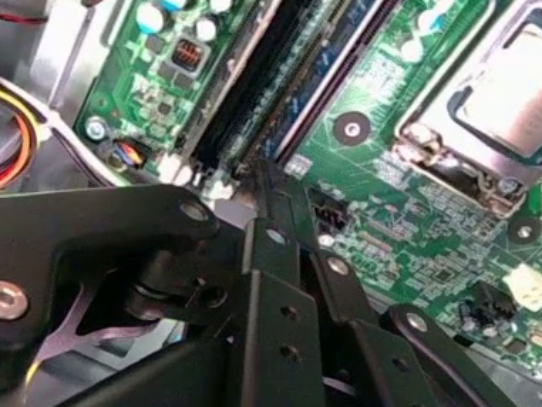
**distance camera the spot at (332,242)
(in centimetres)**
21.2

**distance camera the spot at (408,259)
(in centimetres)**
21.6

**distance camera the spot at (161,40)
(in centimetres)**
17.5

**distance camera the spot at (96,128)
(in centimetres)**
18.9

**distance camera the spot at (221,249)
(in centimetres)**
11.9

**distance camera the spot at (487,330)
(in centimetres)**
21.8

